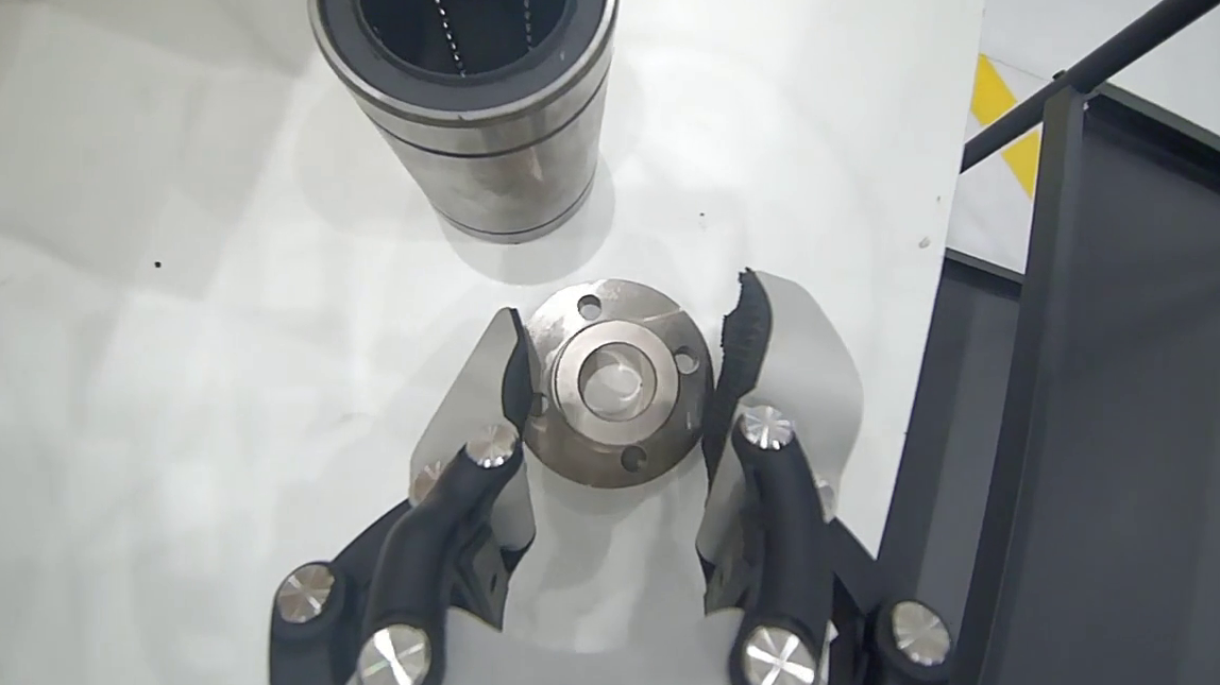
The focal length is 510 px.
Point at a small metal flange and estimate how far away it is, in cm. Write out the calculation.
Position in the image: (620, 360)
Opposite edges: (617, 487), (619, 281)
Size in pixels = √((619 - 617)² + (487 - 281)²) = 206 px
Physical size ≈ 5.2 cm
Depth = focal length × physical size / size in pixels = 510 × 5.2 / 206 = 12.9 cm
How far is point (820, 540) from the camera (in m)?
0.073
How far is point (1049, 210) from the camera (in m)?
0.378
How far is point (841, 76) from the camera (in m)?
0.161
